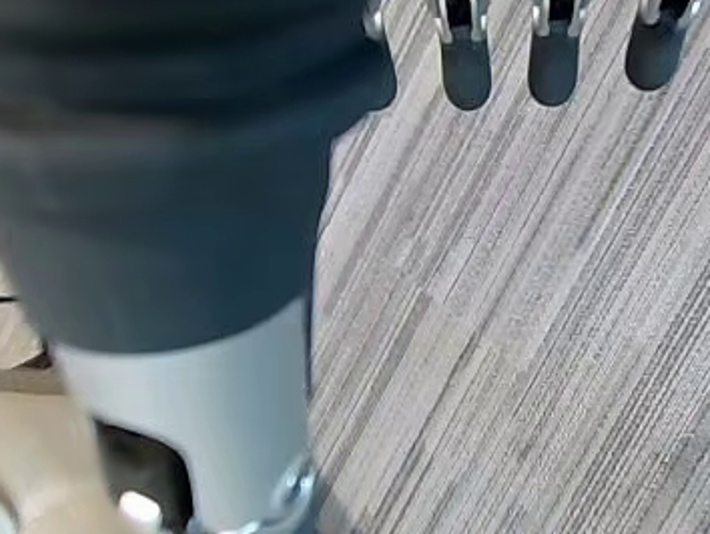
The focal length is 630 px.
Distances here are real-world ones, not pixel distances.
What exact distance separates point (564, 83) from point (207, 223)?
0.476ft

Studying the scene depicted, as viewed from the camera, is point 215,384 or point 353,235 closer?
point 215,384

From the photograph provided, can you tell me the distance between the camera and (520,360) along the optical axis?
68.8 centimetres

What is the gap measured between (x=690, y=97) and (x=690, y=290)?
19.5 centimetres

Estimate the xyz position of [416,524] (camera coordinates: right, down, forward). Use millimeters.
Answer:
(73, 297, 752)

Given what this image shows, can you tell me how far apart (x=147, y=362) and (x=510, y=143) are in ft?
2.354

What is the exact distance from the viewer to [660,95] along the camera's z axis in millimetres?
613

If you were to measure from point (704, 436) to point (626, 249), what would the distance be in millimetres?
188

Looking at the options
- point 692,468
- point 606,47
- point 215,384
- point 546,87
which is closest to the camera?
point 215,384

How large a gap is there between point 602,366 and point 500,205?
0.714ft

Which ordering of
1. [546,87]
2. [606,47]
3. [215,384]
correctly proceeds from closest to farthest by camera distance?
1. [215,384]
2. [546,87]
3. [606,47]

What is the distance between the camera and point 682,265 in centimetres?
58.1

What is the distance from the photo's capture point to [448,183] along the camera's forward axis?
78.6 cm

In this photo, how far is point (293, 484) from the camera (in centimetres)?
8.1

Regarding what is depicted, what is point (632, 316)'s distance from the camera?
0.609m

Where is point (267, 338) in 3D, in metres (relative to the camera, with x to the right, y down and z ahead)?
(-0.008, 0.007, 0.064)

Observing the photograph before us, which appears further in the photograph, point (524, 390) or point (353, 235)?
point (353, 235)

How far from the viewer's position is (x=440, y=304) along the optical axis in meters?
0.769

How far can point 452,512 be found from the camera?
721 millimetres

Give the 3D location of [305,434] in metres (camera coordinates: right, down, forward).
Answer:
(-0.006, 0.020, 0.080)

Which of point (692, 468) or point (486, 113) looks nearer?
point (692, 468)

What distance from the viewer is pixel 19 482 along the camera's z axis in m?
0.801

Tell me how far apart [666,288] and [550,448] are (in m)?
0.205
